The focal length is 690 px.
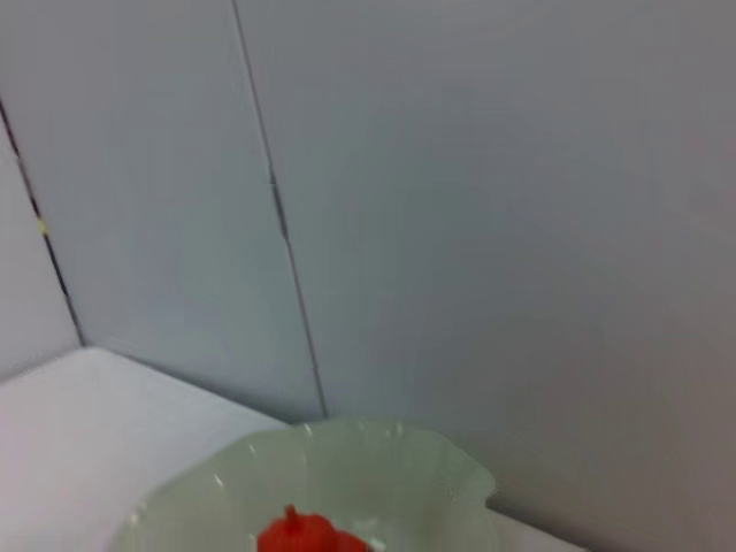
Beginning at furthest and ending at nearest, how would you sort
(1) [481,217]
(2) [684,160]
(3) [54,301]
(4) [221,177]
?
(3) [54,301], (4) [221,177], (1) [481,217], (2) [684,160]

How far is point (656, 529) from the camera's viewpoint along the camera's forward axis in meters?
0.385

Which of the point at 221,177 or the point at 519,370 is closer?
the point at 519,370

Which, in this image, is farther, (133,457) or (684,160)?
(133,457)

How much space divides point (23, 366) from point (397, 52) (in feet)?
2.015

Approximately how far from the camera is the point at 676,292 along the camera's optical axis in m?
0.326

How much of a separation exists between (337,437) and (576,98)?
0.266 m

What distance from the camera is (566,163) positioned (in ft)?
1.105

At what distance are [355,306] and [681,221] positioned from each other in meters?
0.233

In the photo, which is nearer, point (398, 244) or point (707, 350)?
point (707, 350)

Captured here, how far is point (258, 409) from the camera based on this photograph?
24.77 inches

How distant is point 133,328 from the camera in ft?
2.406

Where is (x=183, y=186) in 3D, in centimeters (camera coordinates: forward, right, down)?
(56.7, -15.6, -7.4)

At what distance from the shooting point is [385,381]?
0.494 m

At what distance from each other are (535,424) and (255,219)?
0.820ft

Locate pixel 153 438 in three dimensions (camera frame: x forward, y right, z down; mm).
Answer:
(597, -189, 137)

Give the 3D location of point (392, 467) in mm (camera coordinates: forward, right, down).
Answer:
(445, 11, 121)

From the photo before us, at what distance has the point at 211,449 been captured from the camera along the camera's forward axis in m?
0.567

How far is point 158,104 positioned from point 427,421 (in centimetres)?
31.7

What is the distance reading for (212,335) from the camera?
0.633 meters

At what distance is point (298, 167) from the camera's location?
0.467 metres

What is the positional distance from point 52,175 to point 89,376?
21.1 centimetres

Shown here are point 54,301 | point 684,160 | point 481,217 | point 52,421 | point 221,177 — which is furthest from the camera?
point 54,301
